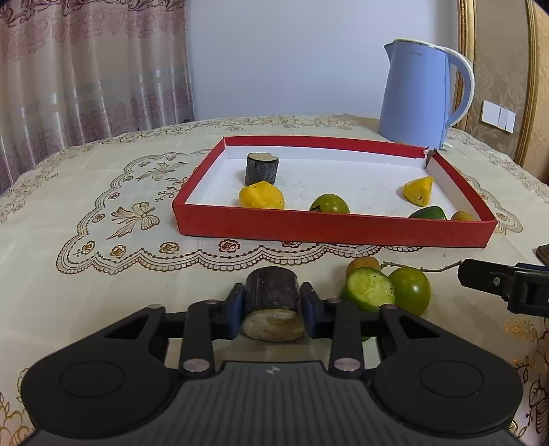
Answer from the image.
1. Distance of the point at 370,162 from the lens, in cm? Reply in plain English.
Depth: 34.4 cm.
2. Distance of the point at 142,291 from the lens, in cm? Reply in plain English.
Depth: 16.8 cm.
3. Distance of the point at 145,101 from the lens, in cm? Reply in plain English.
Depth: 96.2 cm.
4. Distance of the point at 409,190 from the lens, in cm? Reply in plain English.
Depth: 26.4 cm.
